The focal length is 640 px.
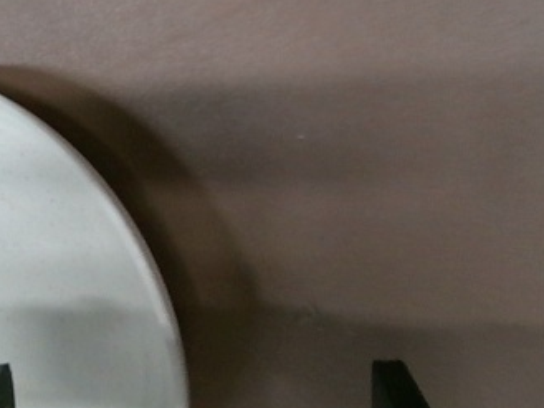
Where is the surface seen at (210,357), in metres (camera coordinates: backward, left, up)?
(-0.201, 0.019, -0.047)

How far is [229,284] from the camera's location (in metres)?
0.194

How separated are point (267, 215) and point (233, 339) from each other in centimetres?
4.1

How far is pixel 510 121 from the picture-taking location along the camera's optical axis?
0.159 meters

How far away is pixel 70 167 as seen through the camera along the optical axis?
0.636 ft

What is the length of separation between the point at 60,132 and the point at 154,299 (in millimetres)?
62

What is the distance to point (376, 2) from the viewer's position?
0.161 m

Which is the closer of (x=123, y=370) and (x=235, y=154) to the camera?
(x=235, y=154)

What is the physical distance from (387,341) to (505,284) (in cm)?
3.5

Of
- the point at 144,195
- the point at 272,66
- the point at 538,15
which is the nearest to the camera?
the point at 538,15

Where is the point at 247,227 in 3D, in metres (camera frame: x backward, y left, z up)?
(-0.187, 0.007, -0.006)

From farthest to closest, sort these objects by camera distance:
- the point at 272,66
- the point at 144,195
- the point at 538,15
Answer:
1. the point at 144,195
2. the point at 272,66
3. the point at 538,15

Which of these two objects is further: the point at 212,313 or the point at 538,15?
the point at 212,313

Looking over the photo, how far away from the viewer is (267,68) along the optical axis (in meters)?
0.174

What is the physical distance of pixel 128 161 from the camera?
0.638ft

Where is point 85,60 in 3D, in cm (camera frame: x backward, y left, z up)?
(-19.1, 5.8, 4.4)

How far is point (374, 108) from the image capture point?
168 millimetres

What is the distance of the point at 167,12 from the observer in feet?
0.589

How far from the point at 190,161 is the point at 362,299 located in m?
0.063

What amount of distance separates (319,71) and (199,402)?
0.110 meters

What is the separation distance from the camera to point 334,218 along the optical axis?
0.179m

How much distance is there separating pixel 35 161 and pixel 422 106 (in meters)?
0.120

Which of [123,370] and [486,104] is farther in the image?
[123,370]
